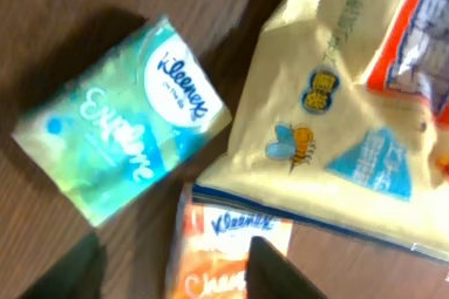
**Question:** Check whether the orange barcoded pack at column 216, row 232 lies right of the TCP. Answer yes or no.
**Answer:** yes

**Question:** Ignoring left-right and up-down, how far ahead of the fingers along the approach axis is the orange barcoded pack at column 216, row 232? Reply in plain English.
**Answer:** The remaining forward travel before the fingers are even with the orange barcoded pack at column 216, row 232 is 0.06m.

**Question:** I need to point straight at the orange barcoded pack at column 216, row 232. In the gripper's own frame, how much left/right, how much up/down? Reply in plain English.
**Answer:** In gripper coordinates, pointing the fingers straight at the orange barcoded pack at column 216, row 232 calls for a shift of 0.02m right and 0.05m down.

